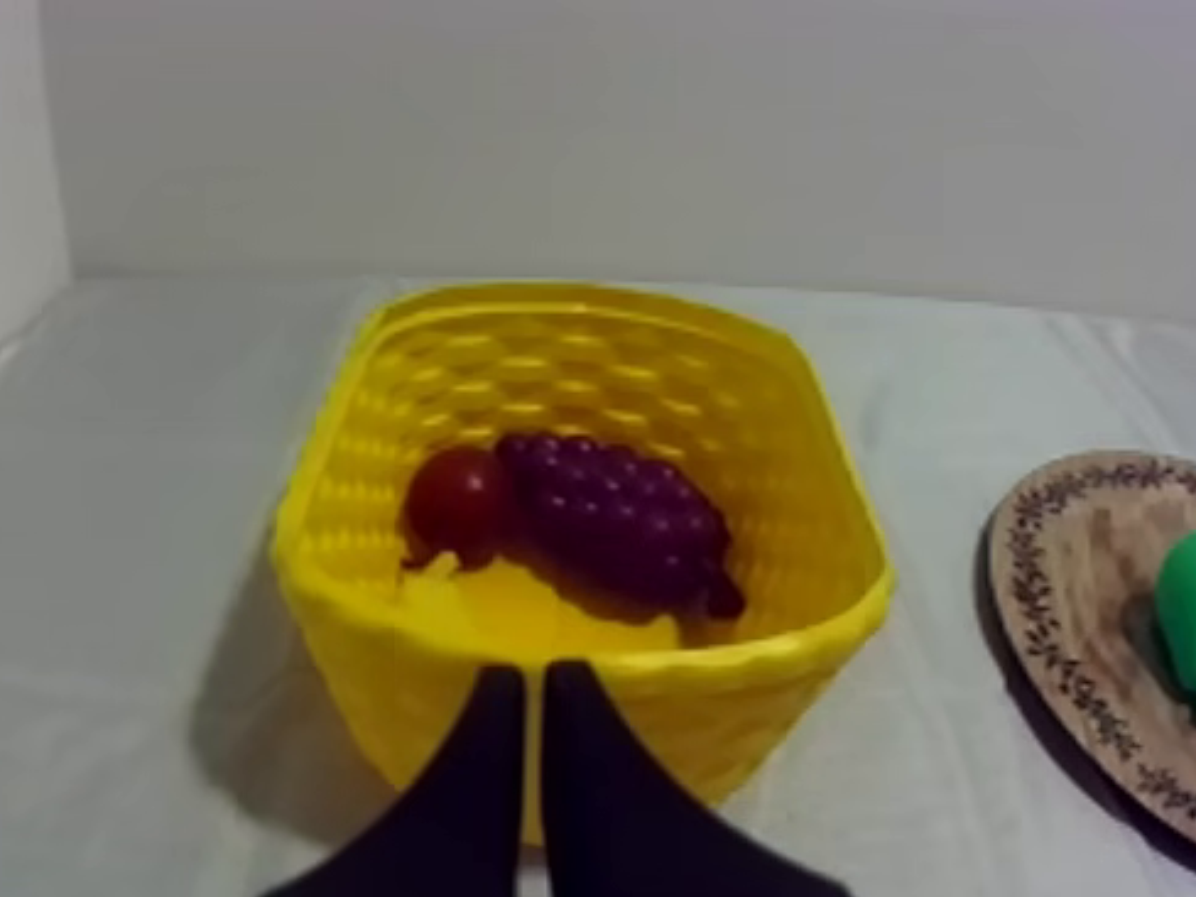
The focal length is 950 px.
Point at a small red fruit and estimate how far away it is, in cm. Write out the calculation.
Position in the image: (457, 498)
Edges: (454, 447), (454, 552)
Apparent size = 552 - 447 = 105 px
Actual size ~ 4.6 cm
Depth = focal length * actual size / apparent size = 950 * 4.6 / 105 = 41.6 cm
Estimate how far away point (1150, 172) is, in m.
0.639
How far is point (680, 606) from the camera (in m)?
0.403
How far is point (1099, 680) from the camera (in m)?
0.370
